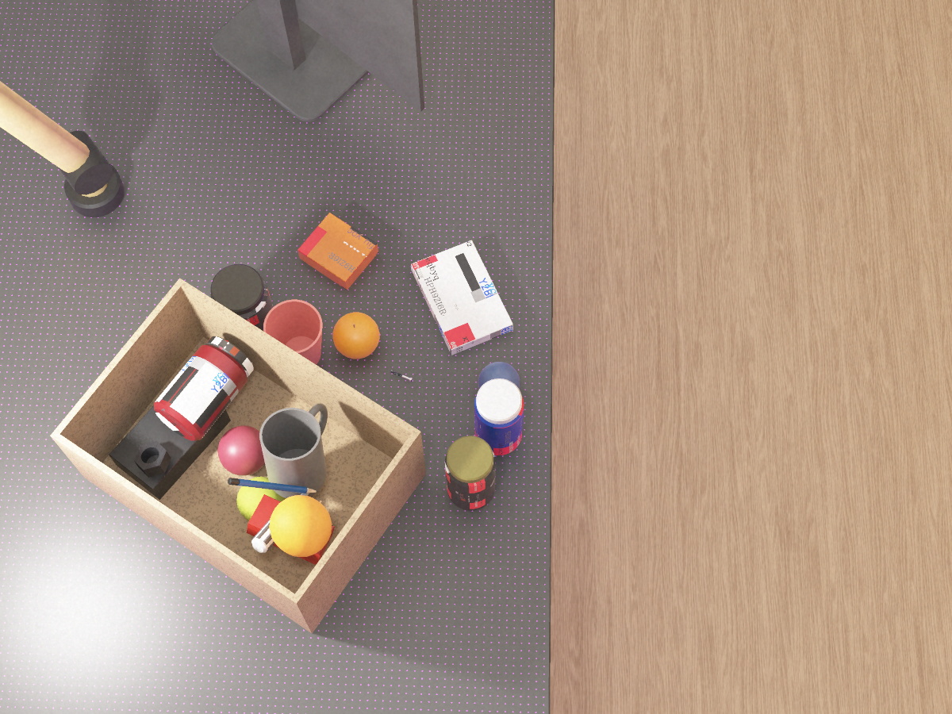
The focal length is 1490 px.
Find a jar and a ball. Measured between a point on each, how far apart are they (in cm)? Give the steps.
Jar: pixel (243, 293), depth ≈ 199.3 cm
Ball: pixel (241, 451), depth ≈ 195.0 cm
Difference across the image ≈ 20.8 cm
Depth difference = 199.3 - 195.0 = 4.3 cm
Straight-line distance = √(difference across the image² + depth difference²) = √(20.8² + 4.3²) = 21.2 cm
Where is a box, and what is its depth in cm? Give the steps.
Location: (462, 297)
Edges: (430, 311), (491, 283)
Apparent size = √((491 - 430)² + (311 - 283)²) = 67 px
True size ≈ 9.5 cm
Depth = focal length × true size / apparent size = 1490 × 9.5 / 67 = 211.3 cm
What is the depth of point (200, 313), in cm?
198.6
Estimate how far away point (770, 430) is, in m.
2.748
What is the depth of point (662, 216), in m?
2.919
